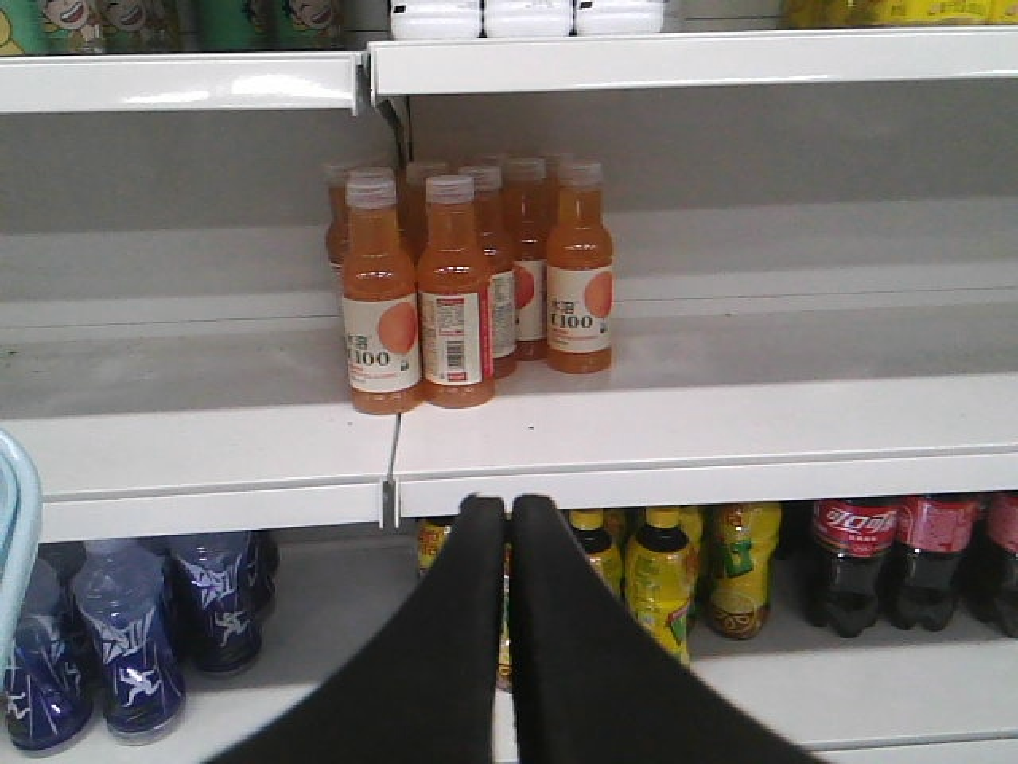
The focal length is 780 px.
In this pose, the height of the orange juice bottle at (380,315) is 19.1 cm.
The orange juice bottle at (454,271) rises 18.9 cm from the shelf.
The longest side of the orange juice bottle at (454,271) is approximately 19.7 cm.
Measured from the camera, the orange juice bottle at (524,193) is 74.3 cm away.
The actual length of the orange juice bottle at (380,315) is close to 19.8 cm.
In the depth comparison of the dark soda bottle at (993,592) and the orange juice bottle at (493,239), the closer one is the orange juice bottle.
